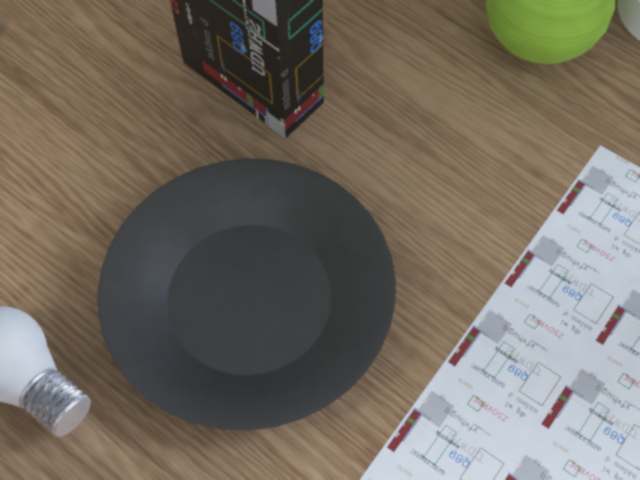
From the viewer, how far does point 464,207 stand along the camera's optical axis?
1.895 feet

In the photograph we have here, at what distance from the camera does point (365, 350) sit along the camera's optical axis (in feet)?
1.697

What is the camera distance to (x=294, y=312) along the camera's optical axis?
0.543 m

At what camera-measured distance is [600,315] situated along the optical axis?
0.545 meters

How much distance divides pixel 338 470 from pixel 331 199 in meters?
0.154

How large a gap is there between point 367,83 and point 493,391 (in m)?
0.215

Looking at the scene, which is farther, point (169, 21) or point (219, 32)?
point (169, 21)

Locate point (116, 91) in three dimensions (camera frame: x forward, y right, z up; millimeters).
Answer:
(619, -130, 95)

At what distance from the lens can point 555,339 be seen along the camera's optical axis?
53.8cm

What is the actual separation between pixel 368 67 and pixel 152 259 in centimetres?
19.1

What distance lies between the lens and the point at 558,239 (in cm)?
56.7

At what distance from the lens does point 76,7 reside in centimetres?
65.1

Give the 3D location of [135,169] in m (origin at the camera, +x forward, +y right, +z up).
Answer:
(0.592, -0.113, 0.043)

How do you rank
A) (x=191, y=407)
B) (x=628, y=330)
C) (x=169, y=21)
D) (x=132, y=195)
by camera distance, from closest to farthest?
(x=191, y=407) → (x=628, y=330) → (x=132, y=195) → (x=169, y=21)

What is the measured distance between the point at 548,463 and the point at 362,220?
166 mm

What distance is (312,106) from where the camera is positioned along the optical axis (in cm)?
60.2
